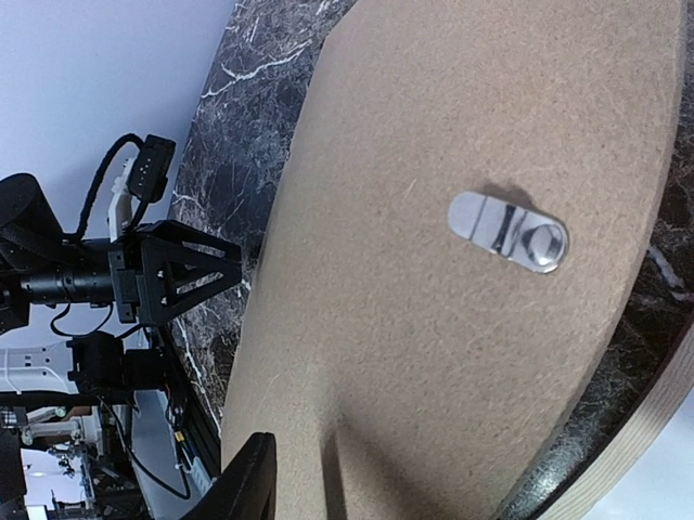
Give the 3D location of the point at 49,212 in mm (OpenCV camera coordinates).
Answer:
(-221, -37, 224)

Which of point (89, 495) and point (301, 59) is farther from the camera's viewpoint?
point (89, 495)

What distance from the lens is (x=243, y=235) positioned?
0.359 meters

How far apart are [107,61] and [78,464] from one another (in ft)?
11.923

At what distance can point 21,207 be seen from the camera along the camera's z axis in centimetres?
19.7

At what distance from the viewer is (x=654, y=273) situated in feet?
0.370

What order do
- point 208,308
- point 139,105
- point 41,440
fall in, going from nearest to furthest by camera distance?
point 208,308
point 139,105
point 41,440

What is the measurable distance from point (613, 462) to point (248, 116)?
0.419 meters

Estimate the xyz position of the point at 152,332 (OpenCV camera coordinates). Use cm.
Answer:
(-31.0, 11.9, 56.4)

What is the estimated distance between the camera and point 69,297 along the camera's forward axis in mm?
262

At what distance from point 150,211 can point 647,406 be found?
0.680 meters

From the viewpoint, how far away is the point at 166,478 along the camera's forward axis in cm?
53.1

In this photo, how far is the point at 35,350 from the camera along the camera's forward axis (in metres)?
0.378

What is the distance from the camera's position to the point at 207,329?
41.2 cm

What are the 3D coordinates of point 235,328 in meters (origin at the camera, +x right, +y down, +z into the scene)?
(-0.101, 0.068, 0.358)

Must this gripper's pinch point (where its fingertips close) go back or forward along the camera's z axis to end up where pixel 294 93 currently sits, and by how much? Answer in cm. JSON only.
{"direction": "forward", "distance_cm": 22.3}

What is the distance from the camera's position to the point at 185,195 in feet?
1.676

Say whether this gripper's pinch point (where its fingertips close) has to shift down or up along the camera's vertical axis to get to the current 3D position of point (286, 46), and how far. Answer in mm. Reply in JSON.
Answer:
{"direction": "up", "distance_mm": 274}

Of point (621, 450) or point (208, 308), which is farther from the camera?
point (208, 308)

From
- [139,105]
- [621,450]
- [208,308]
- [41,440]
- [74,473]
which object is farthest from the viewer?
[74,473]

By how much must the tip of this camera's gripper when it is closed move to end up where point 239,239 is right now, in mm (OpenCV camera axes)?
(-99, -73, 272)

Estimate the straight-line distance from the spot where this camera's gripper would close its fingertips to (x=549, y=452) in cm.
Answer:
11.2

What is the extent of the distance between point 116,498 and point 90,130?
11.500 ft

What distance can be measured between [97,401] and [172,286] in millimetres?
605

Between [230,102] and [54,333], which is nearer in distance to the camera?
[230,102]

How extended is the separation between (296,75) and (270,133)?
0.062 metres

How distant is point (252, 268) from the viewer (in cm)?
33.9
